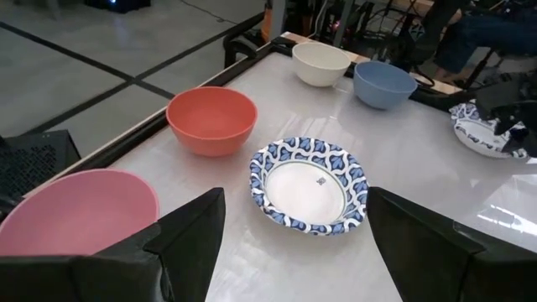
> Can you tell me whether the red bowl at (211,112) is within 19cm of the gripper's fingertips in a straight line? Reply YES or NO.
NO
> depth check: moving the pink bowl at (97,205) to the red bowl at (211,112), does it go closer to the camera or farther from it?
Farther
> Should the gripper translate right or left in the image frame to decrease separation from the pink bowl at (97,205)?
Left
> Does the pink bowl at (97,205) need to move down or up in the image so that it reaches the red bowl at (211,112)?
Up
